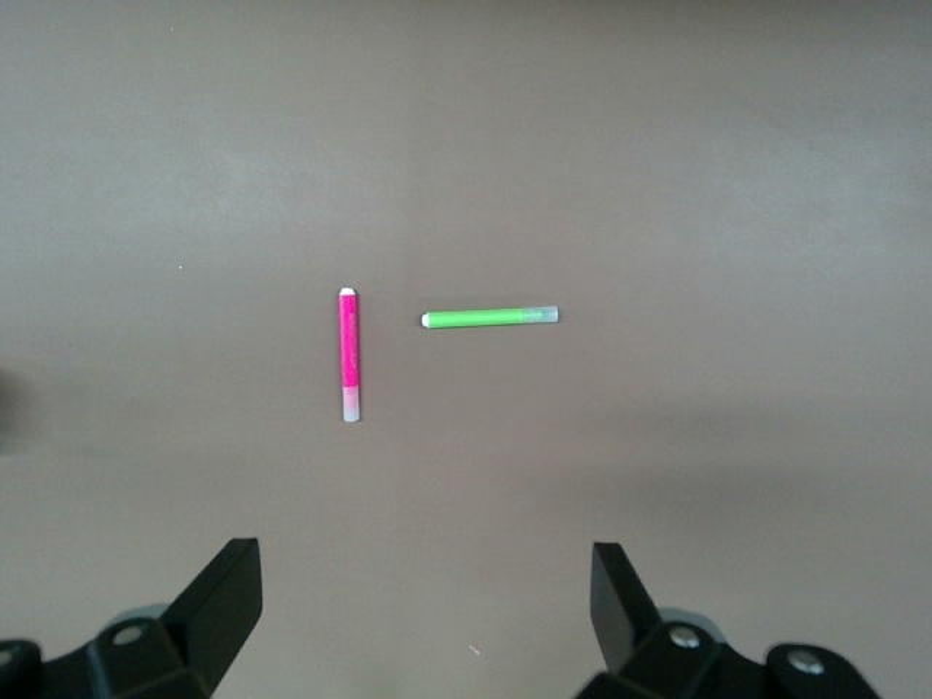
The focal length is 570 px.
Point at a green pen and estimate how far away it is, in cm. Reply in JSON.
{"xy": [545, 313], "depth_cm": 55.8}
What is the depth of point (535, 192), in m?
0.543
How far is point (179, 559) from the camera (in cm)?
59.9
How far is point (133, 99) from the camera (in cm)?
53.1
